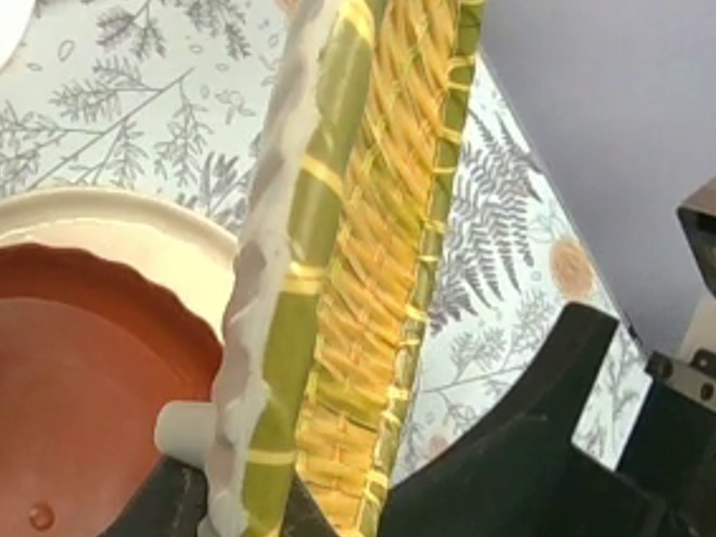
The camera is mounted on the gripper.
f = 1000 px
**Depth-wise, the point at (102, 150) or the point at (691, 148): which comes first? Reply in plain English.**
Comparing the point at (102, 150) with the point at (691, 148), the nearer to the camera is the point at (102, 150).

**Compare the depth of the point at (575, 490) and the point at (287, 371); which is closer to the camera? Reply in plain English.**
Between the point at (575, 490) and the point at (287, 371), the one more in the foreground is the point at (287, 371).

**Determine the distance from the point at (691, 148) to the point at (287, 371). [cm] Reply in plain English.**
The distance of the point at (691, 148) from the point at (287, 371) is about 56.2 cm.

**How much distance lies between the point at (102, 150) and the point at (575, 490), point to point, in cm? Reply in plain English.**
The point at (102, 150) and the point at (575, 490) sit about 22.9 cm from each other.

